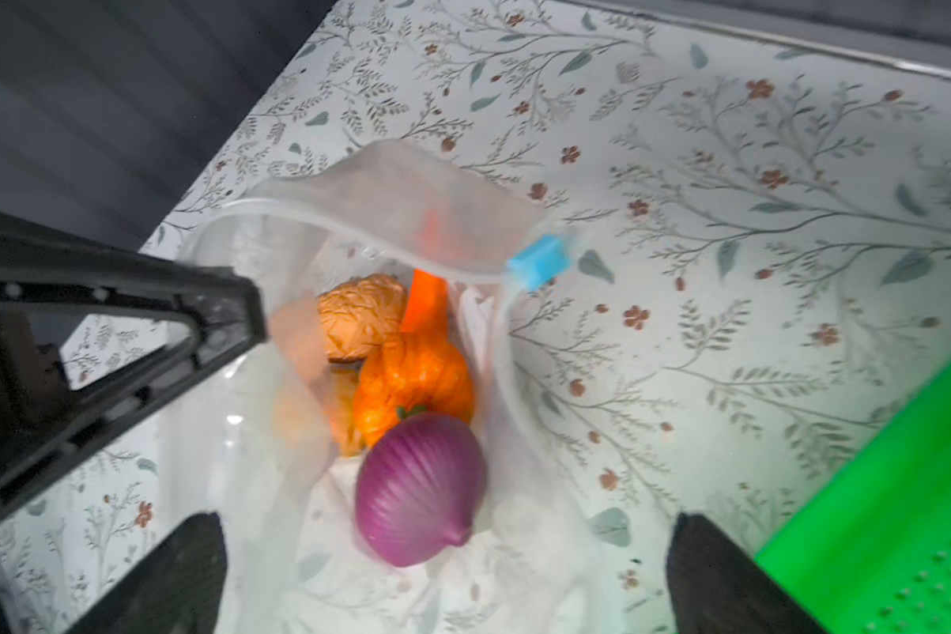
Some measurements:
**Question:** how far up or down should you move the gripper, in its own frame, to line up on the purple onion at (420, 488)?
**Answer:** You'd move 13.5 cm down.

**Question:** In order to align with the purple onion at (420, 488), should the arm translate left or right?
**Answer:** The purple onion at (420, 488)? left.

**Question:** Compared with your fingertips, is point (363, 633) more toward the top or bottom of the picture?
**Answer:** Point (363, 633) is nearer the bottom of the picture than the fingertips.

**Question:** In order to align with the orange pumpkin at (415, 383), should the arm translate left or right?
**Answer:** The orange pumpkin at (415, 383)? left.

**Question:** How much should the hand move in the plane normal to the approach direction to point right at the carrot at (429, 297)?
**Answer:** It's 0.9 cm left and 11.9 cm down.

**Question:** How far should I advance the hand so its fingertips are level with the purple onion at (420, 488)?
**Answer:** Still 12.3 cm.

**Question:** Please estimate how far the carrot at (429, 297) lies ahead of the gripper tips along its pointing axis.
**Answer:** The carrot at (429, 297): 26.2 cm.

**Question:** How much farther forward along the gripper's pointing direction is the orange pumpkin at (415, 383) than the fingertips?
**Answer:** Looks like 18.9 cm.

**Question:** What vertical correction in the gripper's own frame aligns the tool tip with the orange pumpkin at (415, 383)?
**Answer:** It's 12.9 cm down in the gripper's frame.

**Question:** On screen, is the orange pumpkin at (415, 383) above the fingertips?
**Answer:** Yes.

